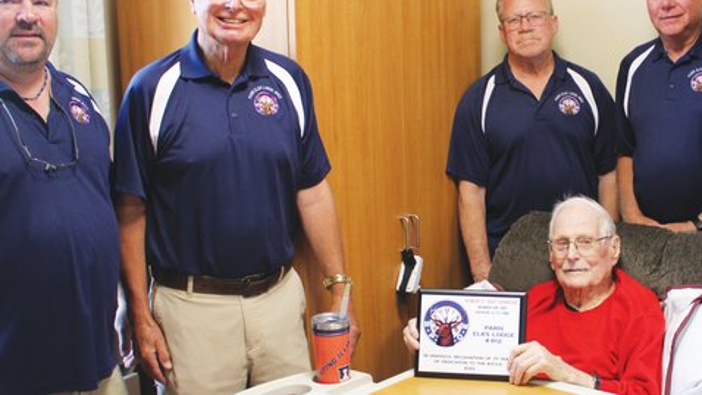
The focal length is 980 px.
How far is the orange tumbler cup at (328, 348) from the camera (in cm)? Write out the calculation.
Edge pixels: (331, 312), (331, 384)
True span: about 15.8 cm
Span in pixels = 384 - 312 = 72 px
Distance = focal length * true span / span in pixels = 980 * 15.8 / 72 = 215.1 cm
